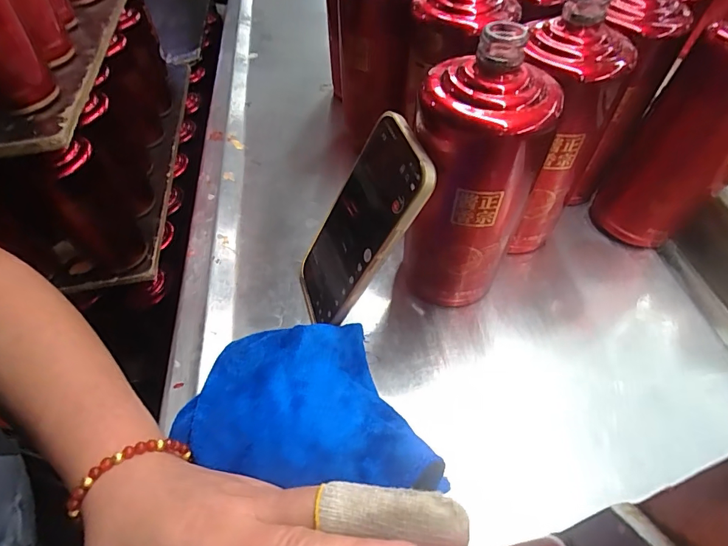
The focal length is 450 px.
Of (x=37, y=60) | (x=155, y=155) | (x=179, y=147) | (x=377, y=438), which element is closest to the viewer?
(x=377, y=438)

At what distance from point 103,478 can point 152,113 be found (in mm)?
665

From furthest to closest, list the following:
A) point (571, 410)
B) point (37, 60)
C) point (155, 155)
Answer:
point (155, 155), point (37, 60), point (571, 410)

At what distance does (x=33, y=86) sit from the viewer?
1.447ft

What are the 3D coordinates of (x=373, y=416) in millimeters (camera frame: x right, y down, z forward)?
(6, 93, 289)

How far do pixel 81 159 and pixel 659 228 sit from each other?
0.579 meters

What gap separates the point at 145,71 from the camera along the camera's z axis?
724 mm

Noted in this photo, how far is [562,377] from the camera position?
33.1 cm

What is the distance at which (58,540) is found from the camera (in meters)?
0.285

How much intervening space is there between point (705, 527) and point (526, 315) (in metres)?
0.216

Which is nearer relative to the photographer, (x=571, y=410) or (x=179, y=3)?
(x=571, y=410)

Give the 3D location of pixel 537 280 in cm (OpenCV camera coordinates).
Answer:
(15.1, 0.7, 39.0)

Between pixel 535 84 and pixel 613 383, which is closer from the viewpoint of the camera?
pixel 535 84

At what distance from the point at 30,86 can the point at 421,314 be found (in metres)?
0.436

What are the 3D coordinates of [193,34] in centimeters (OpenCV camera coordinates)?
(-43.1, -59.9, 112.8)

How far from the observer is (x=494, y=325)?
0.359 m

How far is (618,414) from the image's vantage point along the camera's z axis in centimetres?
31.3

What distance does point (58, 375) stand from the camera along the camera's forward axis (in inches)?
10.72

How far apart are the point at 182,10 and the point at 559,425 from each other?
4.336ft

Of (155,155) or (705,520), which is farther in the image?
(155,155)

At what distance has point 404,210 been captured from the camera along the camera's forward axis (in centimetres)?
27.0

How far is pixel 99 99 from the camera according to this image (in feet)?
1.780

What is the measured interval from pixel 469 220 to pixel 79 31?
574 mm
